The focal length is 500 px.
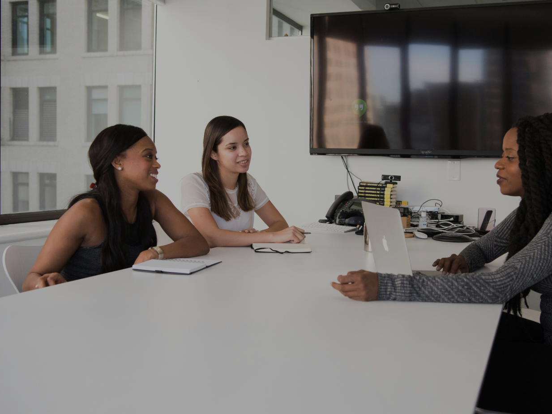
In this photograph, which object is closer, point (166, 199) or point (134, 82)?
point (166, 199)

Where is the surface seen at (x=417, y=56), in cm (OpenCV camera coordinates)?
(98, -104, 341)

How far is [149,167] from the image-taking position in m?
1.99

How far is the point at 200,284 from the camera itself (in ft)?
4.67

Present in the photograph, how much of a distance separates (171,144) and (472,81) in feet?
7.82

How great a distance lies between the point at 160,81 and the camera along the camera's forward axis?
4.23 m

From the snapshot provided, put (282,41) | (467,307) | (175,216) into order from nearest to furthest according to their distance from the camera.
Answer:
1. (467,307)
2. (175,216)
3. (282,41)

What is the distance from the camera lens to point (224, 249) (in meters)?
2.11

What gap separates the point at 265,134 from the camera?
3.90 metres

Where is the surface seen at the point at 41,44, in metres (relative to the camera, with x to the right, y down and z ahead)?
(-1.56, -1.09, 3.48)

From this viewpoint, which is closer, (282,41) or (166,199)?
(166,199)

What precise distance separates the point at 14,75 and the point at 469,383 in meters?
3.40

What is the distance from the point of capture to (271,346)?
0.92m

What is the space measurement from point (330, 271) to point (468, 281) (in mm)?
502

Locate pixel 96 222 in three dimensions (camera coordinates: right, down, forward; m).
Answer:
(-0.63, 0.05, 1.82)

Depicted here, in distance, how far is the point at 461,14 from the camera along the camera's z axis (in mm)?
3289

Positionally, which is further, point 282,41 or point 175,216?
point 282,41

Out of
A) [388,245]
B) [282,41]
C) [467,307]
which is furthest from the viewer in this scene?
[282,41]

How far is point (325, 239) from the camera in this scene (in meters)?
2.33

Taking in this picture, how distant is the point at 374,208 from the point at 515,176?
43 cm

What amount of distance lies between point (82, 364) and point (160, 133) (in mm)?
3565

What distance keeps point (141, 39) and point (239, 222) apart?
2423 millimetres

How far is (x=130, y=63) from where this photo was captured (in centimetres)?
418
